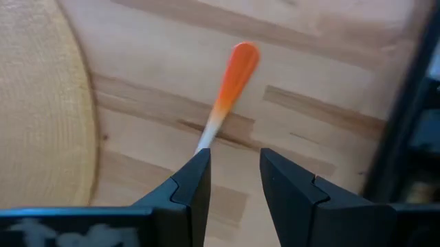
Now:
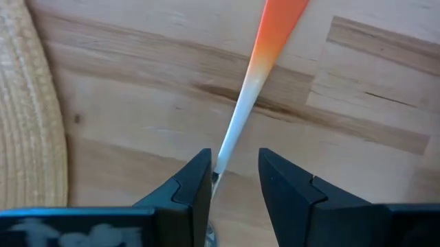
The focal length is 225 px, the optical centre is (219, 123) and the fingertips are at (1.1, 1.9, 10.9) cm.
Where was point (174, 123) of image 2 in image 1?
[165, 144]
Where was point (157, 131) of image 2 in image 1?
[154, 148]
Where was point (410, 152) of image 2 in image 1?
[324, 174]
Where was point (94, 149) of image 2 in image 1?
[113, 157]
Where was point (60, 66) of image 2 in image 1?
[101, 105]
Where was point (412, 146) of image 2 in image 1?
[325, 170]
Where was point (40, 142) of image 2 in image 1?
[80, 150]
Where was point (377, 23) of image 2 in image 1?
[295, 90]
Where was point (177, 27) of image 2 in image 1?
[171, 86]
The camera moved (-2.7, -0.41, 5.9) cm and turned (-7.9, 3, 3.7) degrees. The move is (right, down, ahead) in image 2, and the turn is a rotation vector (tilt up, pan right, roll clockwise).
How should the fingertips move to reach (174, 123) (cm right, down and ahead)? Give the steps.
Match in image 1: (165, 144)
Lens distortion: small
Corrected for the turn = (165, 144) rotated by (7.9, -3, -3.7) degrees = (153, 117)
Parallax in x = 153 - 174 = -21 px
Pixels from centre = 153 - 219 = -66 px
Depth = (focal length * move right - pixels from centre * move ahead) / parallax = (225 * (-2.7) - (-66) * 5.9) / (-21) = (-607.5 - (-389.4)) / (-21) = -218.1 / (-21) = 10.4 cm
Right of the camera = (x - centre x) * depth / focal length = (174 - 219) * 10.4 / 225 = -2.1 cm
Down from the camera = (y - centre y) * depth / focal length = (123 - 123) * 10.4 / 225 = 0.0 cm
From the fingertips = (right, down, depth) - fingertips = (-2.1, 0.0, 10.4) - (1.1, 1.9, 10.9) = (-3.2, -1.9, -0.5) cm
Between the fingers? no
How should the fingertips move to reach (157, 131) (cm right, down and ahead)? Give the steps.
Match in image 1: (154, 148)
Lens distortion: small
Corrected for the turn = (154, 148) rotated by (7.9, -3, -3.7) degrees = (142, 122)
Parallax in x = 142 - 157 = -15 px
Pixels from centre = 142 - 219 = -77 px
Depth = (focal length * move right - pixels from centre * move ahead) / parallax = (225 * (-2.7) - (-77) * 5.9) / (-15) = (-607.5 - (-454.3)) / (-15) = -153.2 / (-15) = 10.2 cm
Right of the camera = (x - centre x) * depth / focal length = (157 - 219) * 10.2 / 225 = -2.8 cm
Down from the camera = (y - centre y) * depth / focal length = (131 - 123) * 10.2 / 225 = 0.4 cm
From the fingertips = (right, down, depth) - fingertips = (-2.8, 0.4, 10.2) - (1.1, 1.9, 10.9) = (-3.9, -1.5, -0.7) cm
Between the fingers? maybe
